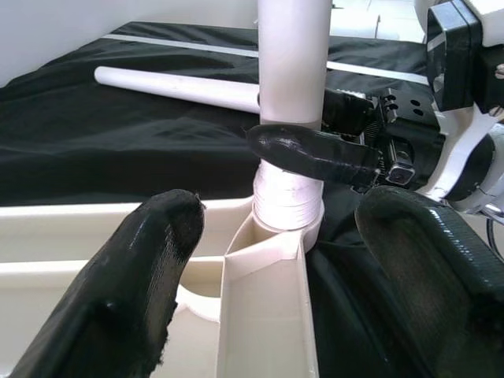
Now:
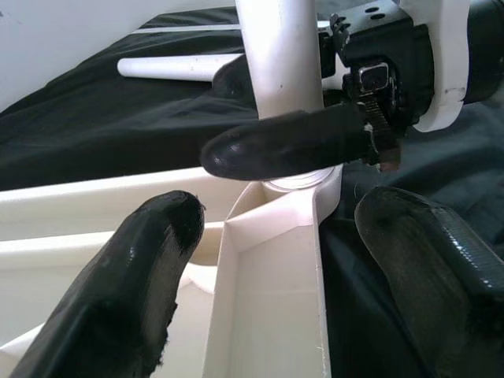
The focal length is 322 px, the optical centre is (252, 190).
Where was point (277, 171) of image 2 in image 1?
moved
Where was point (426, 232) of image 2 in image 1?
on the gripper
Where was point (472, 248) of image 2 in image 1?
on the gripper
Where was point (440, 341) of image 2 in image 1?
on the gripper
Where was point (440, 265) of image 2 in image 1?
on the gripper
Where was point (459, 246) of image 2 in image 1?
on the gripper
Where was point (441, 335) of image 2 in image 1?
on the gripper
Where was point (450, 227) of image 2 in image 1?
on the gripper
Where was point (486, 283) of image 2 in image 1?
on the gripper
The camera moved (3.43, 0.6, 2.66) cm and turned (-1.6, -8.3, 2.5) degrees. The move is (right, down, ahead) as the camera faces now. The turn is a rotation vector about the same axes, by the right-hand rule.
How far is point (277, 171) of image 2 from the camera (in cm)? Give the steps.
Match in image 1: it moved, so can't triangulate
Estimated depth ≈ 12.8 cm
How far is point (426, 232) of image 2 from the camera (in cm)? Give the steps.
Match in image 1: it moves with the camera, so can't triangulate
Estimated depth ≈ 6.8 cm
